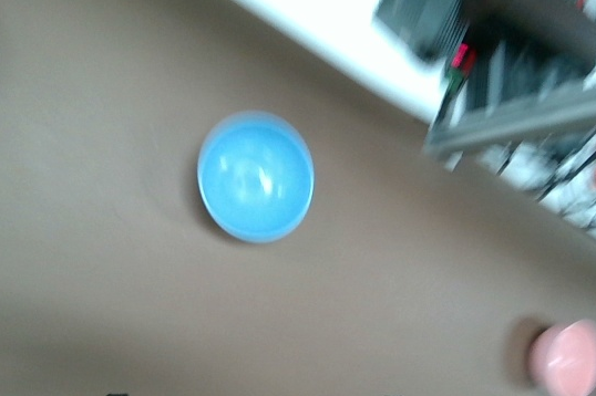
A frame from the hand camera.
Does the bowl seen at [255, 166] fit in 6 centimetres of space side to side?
no
